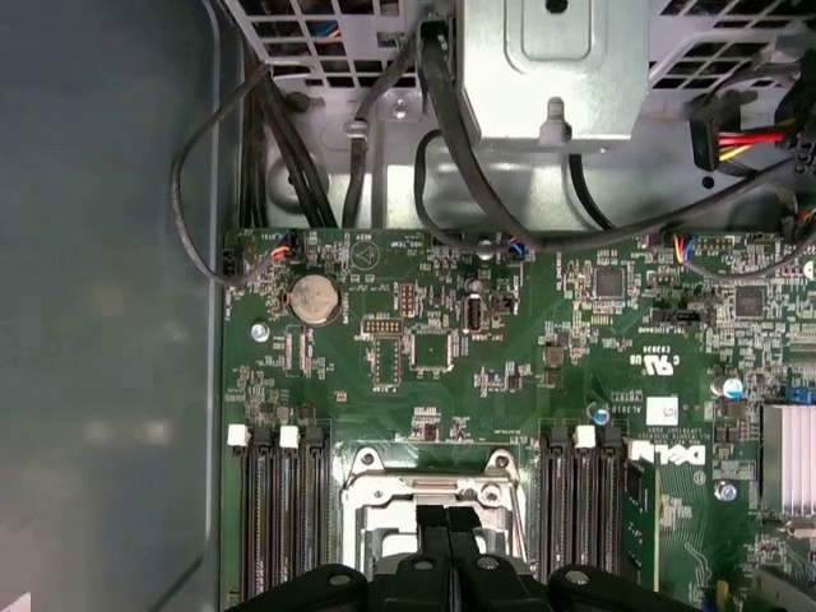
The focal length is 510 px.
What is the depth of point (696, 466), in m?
0.21
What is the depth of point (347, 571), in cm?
10.1
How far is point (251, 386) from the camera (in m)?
0.21
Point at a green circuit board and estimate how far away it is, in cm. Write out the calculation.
Location: (443, 356)
Edges: (224, 410), (762, 425)
Size in the image = sqrt((762 - 224)**2 + (425 - 410)**2) = 538 px
True size ~ 22.5 cm
Distance from the camera = focal length * true size / size in the image = 510 * 22.5 / 538 = 21.3 cm
